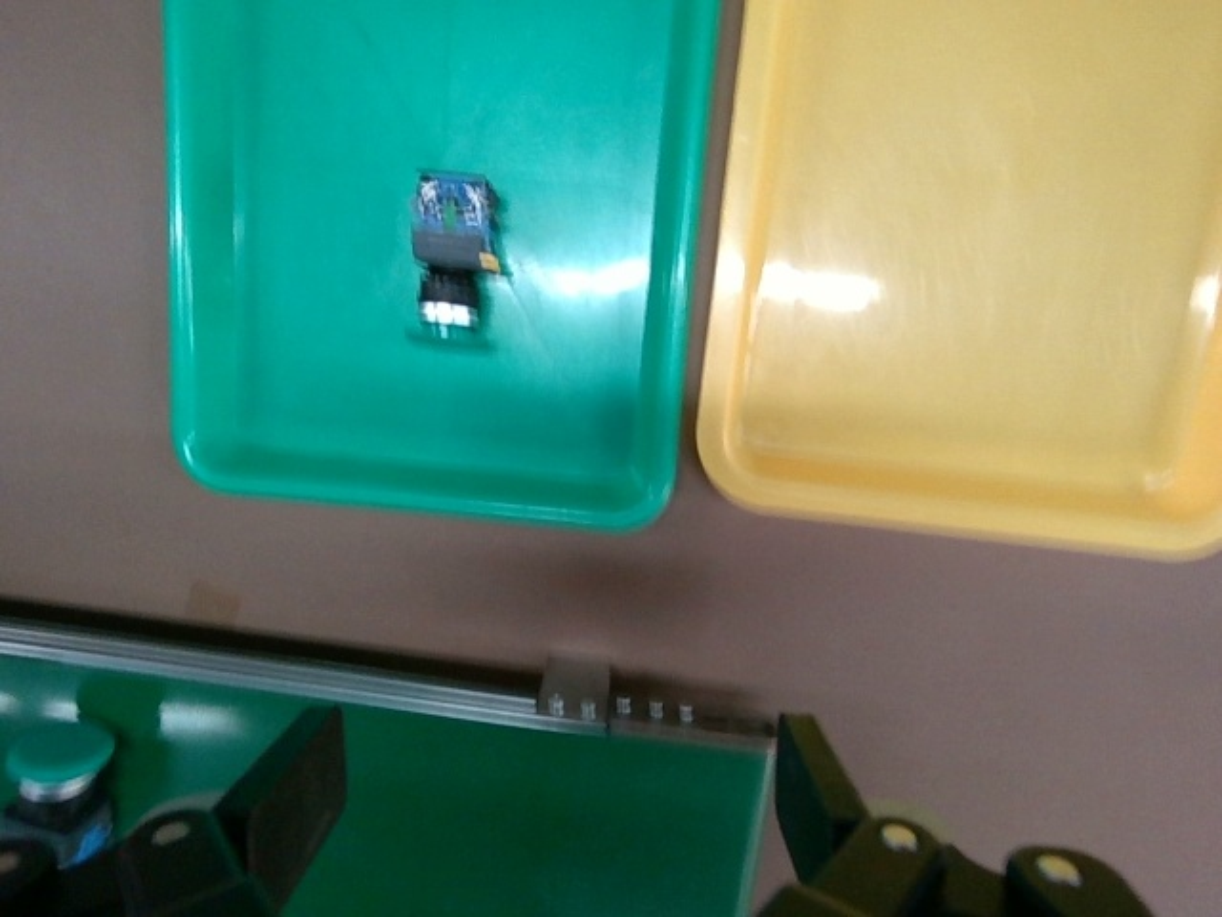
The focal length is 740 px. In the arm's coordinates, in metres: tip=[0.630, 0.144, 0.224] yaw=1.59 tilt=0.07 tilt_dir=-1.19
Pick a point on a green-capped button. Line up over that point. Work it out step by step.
Green-capped button: at (62, 753)
Going straight down, the gripper lands at: (615, 526)
Error right in the picture ≈ -0.259 m
Error up in the picture ≈ -0.098 m
Picture right, in the arm's axes = (cos(yaw), sin(yaw)) = (cos(1.59), sin(1.59)) = (-0.019, 1.000)
Picture up, in the arm's axes = (-sin(yaw), cos(yaw)) = (-1.000, -0.019)
Move = error right × picture right + error up × picture up = -0.259 × (-0.019, 1.000) + (-0.098) × (-1.000, -0.019) = (0.103, -0.257) m
Target = tip + move = (0.630, 0.144) + (0.103, -0.257) = (0.733, -0.113) m
Length of the move = √(0.103² + (-0.257)²) = 0.277 m
Lined up before the move (within 0.02 m)? 0.277 ≥ 0.02, so no
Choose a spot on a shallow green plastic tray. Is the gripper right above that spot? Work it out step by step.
Shallow green plastic tray: at (312, 106)
Going straight down, the gripper lands at: (615, 526)
Error right in the picture ≈ -0.147 m
Error up in the picture ≈ 0.207 m
Picture right, in the arm's axes = (cos(yaw), sin(yaw)) = (cos(1.59), sin(1.59)) = (-0.019, 1.000)
Picture up, in the arm's axes = (-sin(yaw), cos(yaw)) = (-1.000, -0.019)
Move = error right × picture right + error up × picture up = -0.147 × (-0.019, 1.000) + 0.207 × (-1.000, -0.019) = (-0.204, -0.151) m
Target = tip + move = (0.630, 0.144) + (-0.204, -0.151) = (0.426, -0.007) m
Length of the move = √((-0.204)² + (-0.151)²) = 0.254 m
Lined up (within 0.02 m)? 0.254 ≥ 0.02, so no
